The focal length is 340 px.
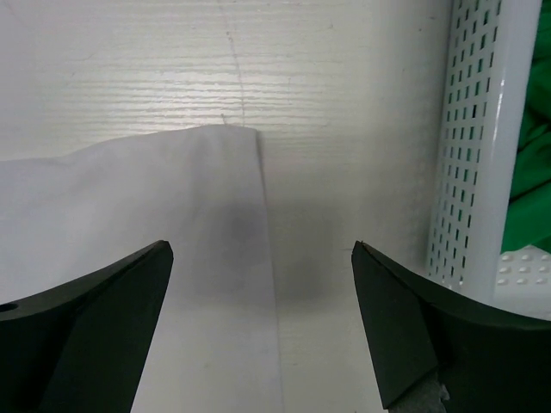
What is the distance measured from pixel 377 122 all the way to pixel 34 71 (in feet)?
0.695

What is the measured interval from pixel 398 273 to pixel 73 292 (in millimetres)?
93

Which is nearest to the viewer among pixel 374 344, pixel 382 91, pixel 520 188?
pixel 374 344

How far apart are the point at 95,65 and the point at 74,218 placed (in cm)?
9.7

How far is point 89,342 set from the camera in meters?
0.085

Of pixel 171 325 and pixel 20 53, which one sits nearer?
pixel 20 53

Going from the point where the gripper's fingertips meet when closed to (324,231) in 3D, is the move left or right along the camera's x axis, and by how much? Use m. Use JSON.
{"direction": "right", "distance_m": 0.040}

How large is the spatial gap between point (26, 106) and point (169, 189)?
3.80 inches

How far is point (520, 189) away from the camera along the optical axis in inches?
7.50

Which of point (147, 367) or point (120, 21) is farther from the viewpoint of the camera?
point (147, 367)

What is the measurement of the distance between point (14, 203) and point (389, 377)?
0.776 feet

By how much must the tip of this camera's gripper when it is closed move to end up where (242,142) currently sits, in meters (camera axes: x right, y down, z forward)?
(-0.015, -0.061, 0.066)

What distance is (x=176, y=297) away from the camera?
0.776 feet

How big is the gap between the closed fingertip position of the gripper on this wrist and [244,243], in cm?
8.4

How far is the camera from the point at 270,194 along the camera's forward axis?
225 mm

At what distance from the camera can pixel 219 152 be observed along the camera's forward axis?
0.216 metres

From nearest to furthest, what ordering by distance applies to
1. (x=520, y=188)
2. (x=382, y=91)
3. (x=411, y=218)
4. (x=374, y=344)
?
(x=374, y=344), (x=520, y=188), (x=382, y=91), (x=411, y=218)

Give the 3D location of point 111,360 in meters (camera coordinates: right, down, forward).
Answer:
(-0.047, 0.043, 0.096)

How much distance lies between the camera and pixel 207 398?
0.258 meters

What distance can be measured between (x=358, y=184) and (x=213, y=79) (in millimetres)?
115

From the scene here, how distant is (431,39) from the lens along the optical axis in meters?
0.210

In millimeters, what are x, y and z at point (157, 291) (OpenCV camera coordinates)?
(-47, 32, 133)

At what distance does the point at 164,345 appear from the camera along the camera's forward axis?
0.244 m

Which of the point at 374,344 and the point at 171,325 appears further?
the point at 171,325

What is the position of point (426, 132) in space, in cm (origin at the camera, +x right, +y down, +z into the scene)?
(10.1, -5.3, 22.4)

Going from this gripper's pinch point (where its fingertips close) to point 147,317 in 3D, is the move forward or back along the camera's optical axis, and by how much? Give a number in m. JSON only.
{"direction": "back", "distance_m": 0.027}

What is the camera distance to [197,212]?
0.224m
